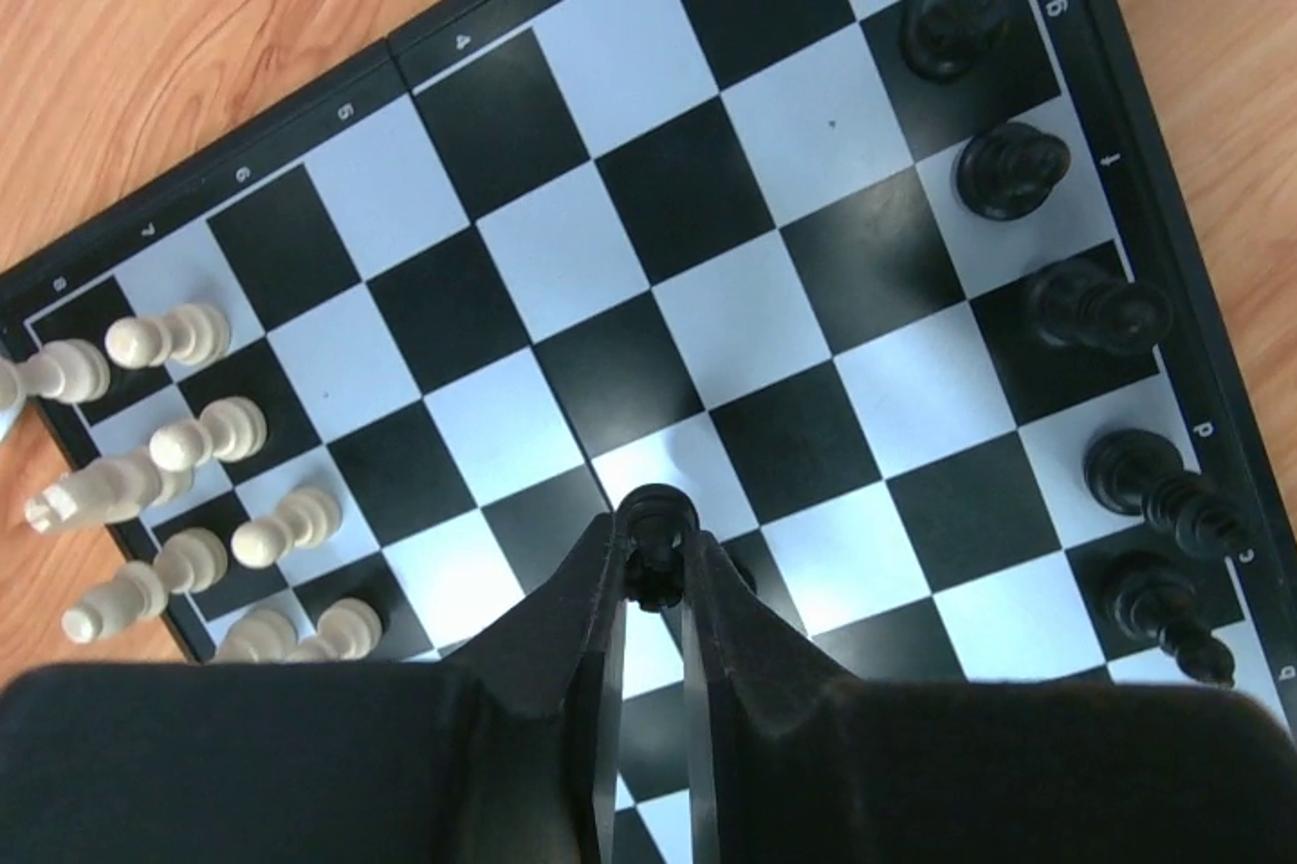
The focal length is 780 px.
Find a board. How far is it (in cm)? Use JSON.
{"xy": [596, 260], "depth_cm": 18.1}
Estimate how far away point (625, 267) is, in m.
0.181
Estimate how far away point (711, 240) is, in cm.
17.6
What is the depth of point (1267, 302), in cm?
17.7
